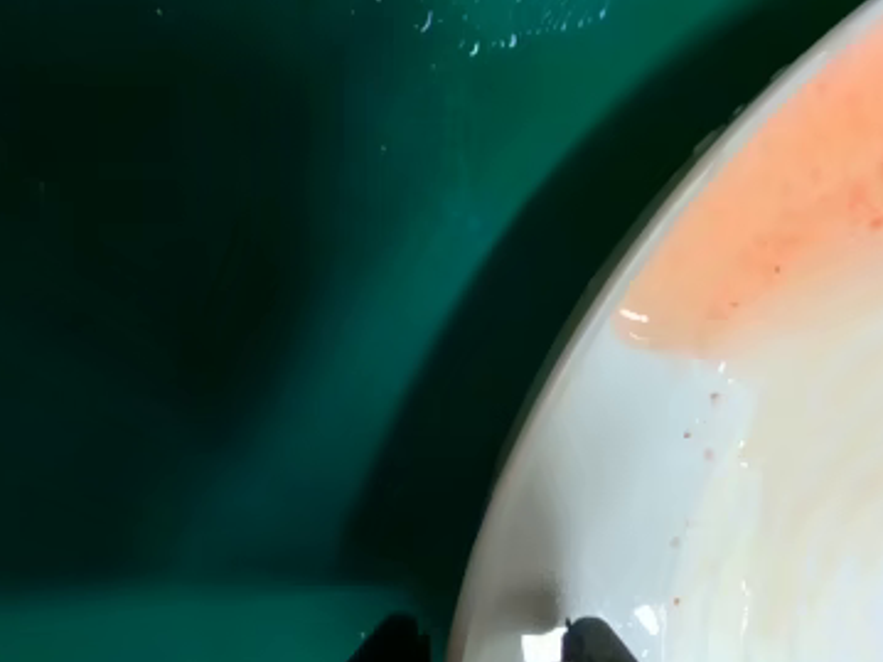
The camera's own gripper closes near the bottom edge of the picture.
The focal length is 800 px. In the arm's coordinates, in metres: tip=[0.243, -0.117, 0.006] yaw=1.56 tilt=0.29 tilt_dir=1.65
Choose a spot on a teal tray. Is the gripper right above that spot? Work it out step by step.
Teal tray: at (441, 15)
Going straight down, the gripper lands at: (475, 621)
Error right in the image ≈ -0.001 m
Error up in the image ≈ 0.070 m
Image right, in the arm's axes = (cos(yaw), sin(yaw)) = (cos(1.56), sin(1.56)) = (0.011, 1.000)
Image up, in the arm's axes = (-sin(yaw), cos(yaw)) = (-1.000, 0.011)
Move = error right × image right + error up × image up = -0.001 × (0.011, 1.000) + 0.070 × (-1.000, 0.011) = (-0.070, 0.000) m
New position = tip + move = (0.243, -0.117) + (-0.070, 0.000) = (0.173, -0.117) m
Length of the move = √((-0.070)² + 0.000²) = 0.070 m
Lined up (within 0.02 m)? 0.070 ≥ 0.02, so no
